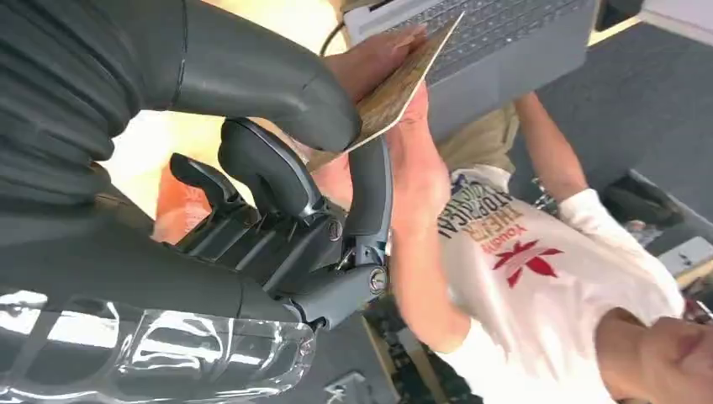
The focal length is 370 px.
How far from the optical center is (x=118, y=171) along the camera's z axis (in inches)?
17.72

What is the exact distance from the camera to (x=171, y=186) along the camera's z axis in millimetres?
433
